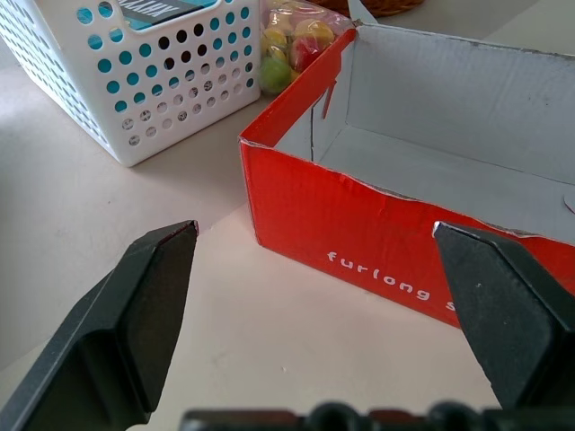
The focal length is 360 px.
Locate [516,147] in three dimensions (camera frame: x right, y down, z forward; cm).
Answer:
(16.7, -5.0, 25.4)

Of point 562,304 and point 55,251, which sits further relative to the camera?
point 55,251

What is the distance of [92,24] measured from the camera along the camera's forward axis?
20.3 centimetres

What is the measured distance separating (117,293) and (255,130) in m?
0.12

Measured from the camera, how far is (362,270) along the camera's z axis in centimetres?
18.9

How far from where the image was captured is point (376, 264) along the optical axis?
0.18m

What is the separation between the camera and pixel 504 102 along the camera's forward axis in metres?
0.24

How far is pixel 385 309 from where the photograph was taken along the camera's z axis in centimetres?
19.3

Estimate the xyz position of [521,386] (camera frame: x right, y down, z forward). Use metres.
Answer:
(0.045, 0.032, 0.066)

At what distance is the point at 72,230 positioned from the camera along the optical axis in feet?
0.80

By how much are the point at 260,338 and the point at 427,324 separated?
0.289 ft

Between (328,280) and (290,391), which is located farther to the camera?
(328,280)

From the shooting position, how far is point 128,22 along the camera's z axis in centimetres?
24.0

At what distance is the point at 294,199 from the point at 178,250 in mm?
95

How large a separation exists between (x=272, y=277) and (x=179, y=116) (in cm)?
15.9

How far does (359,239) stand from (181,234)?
0.10m

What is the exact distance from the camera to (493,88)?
237 millimetres

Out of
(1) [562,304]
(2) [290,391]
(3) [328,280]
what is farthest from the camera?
(3) [328,280]

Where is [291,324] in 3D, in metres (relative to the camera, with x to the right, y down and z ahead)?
(0.003, 0.058, 0.190)

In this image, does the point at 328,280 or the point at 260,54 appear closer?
the point at 328,280

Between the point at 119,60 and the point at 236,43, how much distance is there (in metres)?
0.10

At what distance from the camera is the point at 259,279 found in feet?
0.69

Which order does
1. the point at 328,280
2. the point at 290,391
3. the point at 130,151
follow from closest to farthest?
the point at 290,391
the point at 328,280
the point at 130,151
